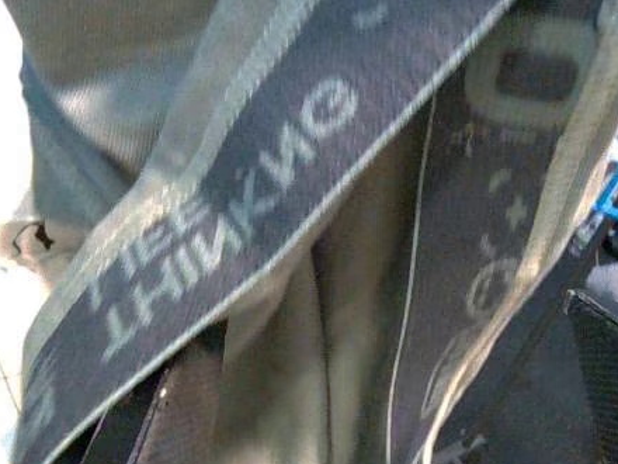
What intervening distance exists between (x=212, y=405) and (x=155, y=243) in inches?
1.07

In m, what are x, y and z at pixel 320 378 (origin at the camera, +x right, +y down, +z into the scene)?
(0.003, 0.031, 0.121)

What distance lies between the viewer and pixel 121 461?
0.221ft

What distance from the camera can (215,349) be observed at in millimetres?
92

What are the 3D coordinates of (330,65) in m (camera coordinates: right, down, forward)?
(0.003, -0.024, 0.082)

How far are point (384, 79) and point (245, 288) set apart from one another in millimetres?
36

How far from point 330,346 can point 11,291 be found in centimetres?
111.7

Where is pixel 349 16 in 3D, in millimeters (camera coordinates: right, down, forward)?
(6, -31, 82)

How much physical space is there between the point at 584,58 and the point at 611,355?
1.86 inches

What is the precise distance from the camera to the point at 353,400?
0.13 meters

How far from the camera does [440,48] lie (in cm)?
7.3

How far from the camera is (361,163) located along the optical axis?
7.7cm

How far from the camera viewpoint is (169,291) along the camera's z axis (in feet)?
0.28

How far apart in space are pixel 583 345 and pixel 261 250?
0.204 feet

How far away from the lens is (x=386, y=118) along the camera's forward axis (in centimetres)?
7.5

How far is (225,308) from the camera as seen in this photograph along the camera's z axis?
3.24 inches

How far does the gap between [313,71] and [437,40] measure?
0.063ft

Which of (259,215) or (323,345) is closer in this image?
(259,215)

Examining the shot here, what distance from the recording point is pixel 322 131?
8.1 centimetres
